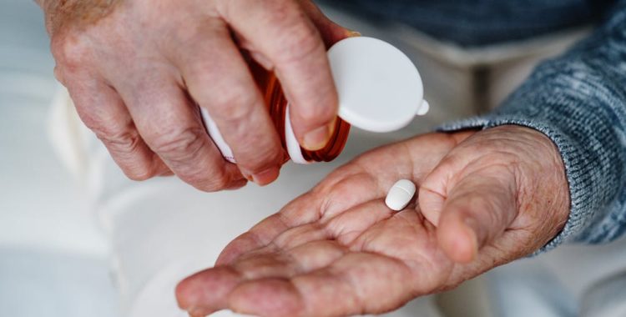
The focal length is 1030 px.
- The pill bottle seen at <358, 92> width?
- 3.6 centimeters
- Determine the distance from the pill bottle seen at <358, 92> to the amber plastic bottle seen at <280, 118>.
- 3.8 centimeters
